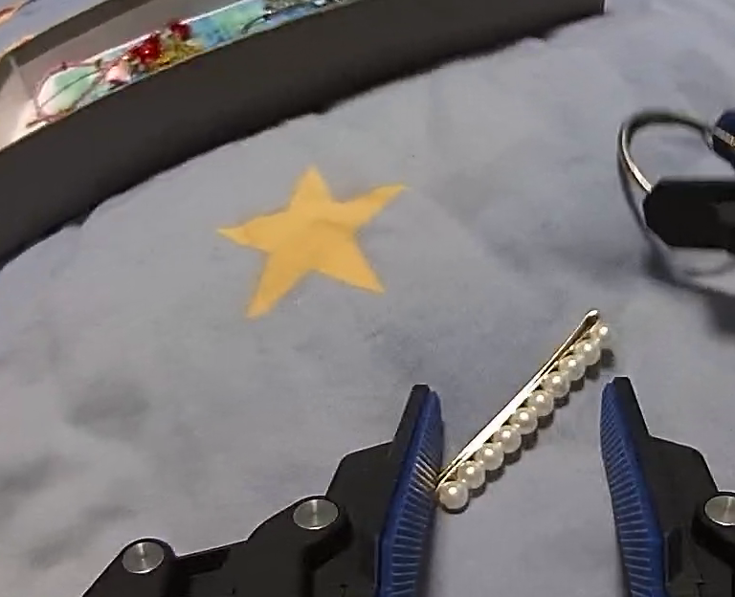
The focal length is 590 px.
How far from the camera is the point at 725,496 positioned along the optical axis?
70mm

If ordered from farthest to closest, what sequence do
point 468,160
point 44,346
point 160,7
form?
1. point 160,7
2. point 468,160
3. point 44,346

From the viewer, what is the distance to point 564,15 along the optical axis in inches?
8.65

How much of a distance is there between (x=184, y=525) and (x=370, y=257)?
0.261 ft

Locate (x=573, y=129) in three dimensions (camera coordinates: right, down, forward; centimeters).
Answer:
(6.1, -5.2, 16.6)

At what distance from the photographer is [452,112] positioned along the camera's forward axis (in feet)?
0.600

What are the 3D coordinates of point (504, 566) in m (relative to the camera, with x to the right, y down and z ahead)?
(0.023, 0.051, 0.100)

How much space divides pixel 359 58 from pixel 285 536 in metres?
0.169

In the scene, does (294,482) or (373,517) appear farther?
(294,482)

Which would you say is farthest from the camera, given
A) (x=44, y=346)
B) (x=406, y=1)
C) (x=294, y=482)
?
(x=406, y=1)

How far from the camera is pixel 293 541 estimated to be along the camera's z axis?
0.077m

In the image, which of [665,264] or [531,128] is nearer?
[665,264]

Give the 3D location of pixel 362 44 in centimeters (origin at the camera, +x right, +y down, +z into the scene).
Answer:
(-0.5, -8.9, 19.6)

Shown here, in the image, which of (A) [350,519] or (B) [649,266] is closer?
(A) [350,519]

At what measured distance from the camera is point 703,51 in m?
0.183

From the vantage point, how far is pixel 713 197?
0.116 metres

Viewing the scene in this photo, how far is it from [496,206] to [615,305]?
0.042 m

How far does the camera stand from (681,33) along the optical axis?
0.634 ft

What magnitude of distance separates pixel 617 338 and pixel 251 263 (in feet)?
0.310

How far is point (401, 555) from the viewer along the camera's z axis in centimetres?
8.1

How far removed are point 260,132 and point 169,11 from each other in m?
0.191

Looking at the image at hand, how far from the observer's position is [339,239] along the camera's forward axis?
0.510 ft

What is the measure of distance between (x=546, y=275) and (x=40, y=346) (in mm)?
136
